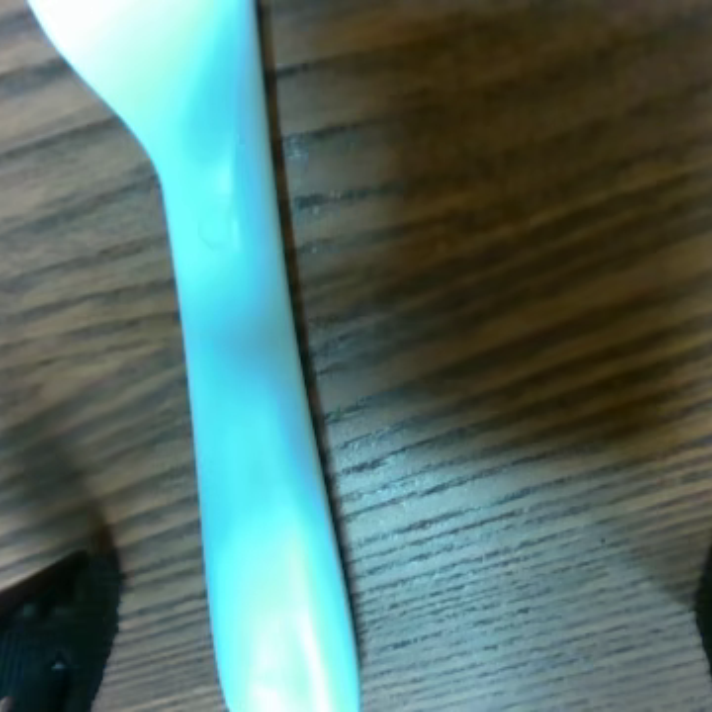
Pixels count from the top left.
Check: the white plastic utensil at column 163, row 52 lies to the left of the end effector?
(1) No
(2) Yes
2
